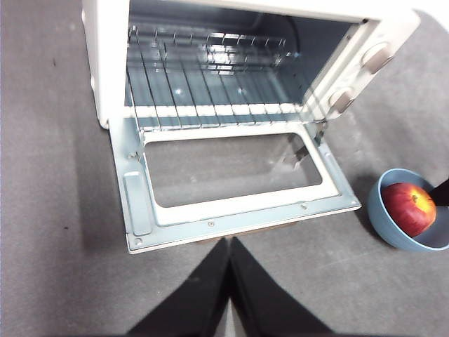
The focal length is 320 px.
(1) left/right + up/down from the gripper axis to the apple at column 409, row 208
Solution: Right by 23.1 cm, then down by 12.2 cm
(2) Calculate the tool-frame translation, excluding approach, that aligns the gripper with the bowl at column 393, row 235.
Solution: Right by 21.1 cm, then down by 15.5 cm
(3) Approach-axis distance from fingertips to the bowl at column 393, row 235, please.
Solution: 25.4 cm
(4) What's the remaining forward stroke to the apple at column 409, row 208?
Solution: 26.5 cm
